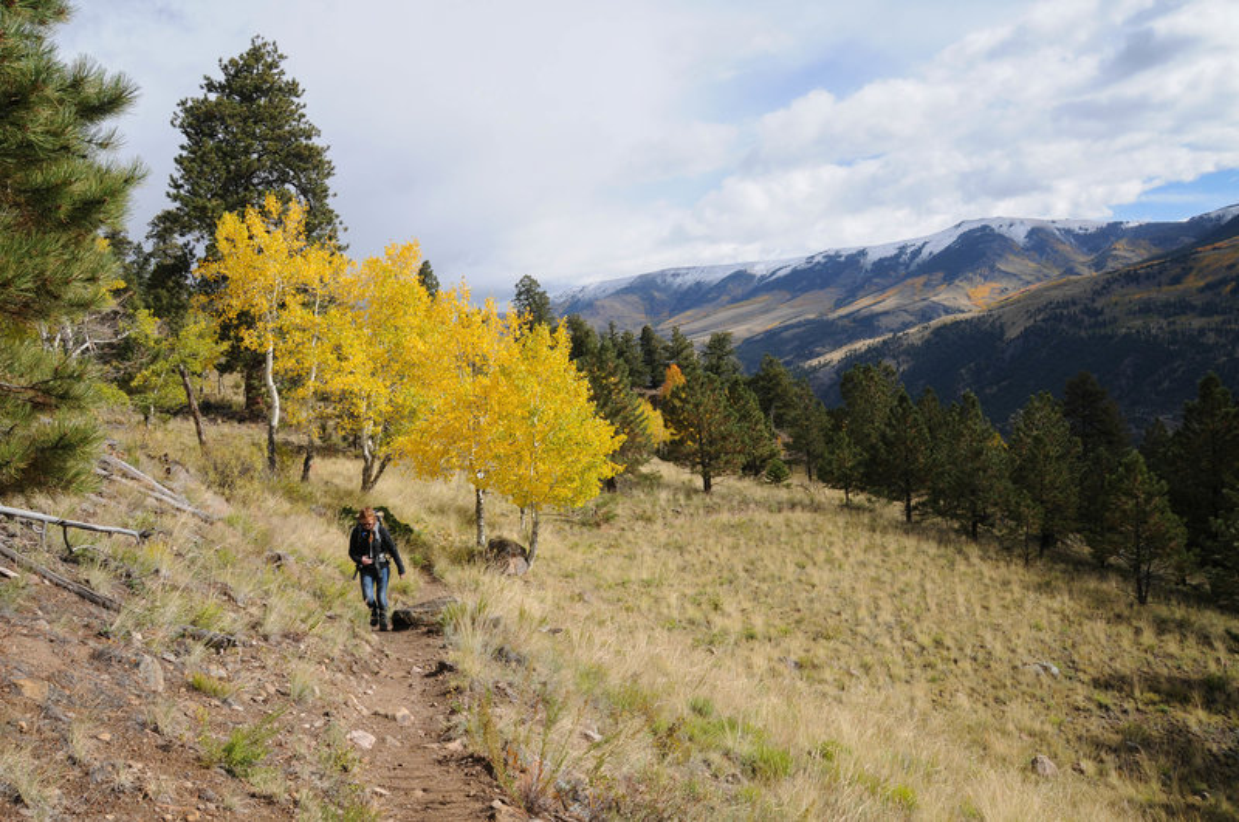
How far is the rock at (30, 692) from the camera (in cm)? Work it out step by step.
Edges: (12, 682), (48, 689)
True size ≈ 24.8 cm
Size in the image = √((48 − 12)² + (689 − 682)²) = 37 px
Focal length ≈ 540 px
Distance from the camera = focal length × true size / size in the image = 540 × 24.8 / 37 = 361.9 cm
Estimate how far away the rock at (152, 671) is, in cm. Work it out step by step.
Edges: (148, 654), (153, 691)
True size ≈ 30.8 cm
Size in the image = √((153 − 148)² + (691 − 654)²) = 37 px
Distance from the camera = focal length × true size / size in the image = 540 × 30.8 / 37 = 449.5 cm
